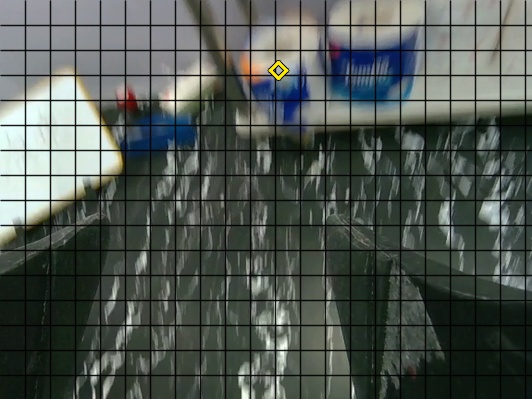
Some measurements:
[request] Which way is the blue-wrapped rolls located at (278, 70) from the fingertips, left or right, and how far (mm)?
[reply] About 61 millimeters right.
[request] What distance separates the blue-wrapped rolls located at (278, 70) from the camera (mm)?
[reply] Somewhere near 425 millimeters.
